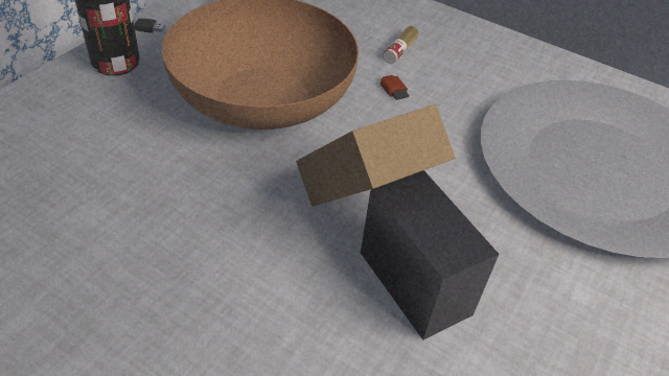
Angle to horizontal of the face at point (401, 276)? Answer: 90 degrees.
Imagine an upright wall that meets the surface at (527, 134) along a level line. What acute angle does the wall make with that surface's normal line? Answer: 17 degrees.
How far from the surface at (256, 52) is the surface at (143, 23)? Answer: 5.8in.
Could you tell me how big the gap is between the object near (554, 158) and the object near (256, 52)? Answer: 5.6in.
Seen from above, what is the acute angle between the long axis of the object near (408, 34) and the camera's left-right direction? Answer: 61 degrees.
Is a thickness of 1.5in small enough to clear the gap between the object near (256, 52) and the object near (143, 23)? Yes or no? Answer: Yes.
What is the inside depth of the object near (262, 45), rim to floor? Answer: 2.5in.
